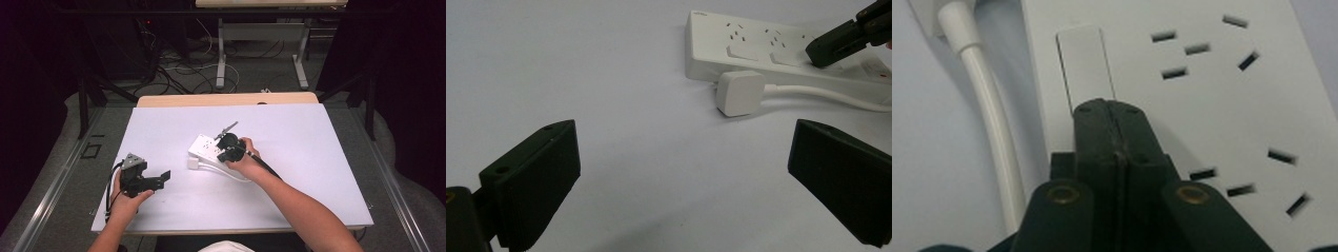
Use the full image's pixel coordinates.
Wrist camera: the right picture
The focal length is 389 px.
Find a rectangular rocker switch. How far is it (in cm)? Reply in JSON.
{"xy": [1083, 65], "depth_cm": 11.9}
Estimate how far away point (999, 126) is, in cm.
12.1
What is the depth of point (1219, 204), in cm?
6.7
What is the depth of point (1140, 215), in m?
0.08
